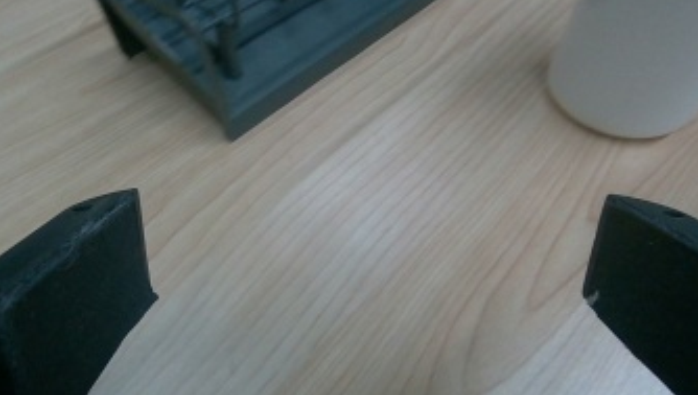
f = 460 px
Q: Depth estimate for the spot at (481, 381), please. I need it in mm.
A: 149 millimeters
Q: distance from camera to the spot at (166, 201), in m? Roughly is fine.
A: 0.19 meters
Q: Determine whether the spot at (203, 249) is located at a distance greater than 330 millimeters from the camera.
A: no
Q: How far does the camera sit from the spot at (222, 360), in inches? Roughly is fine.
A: 6 inches
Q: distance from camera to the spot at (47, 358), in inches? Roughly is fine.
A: 2 inches
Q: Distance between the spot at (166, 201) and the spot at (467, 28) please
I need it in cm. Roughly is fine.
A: 19 centimeters
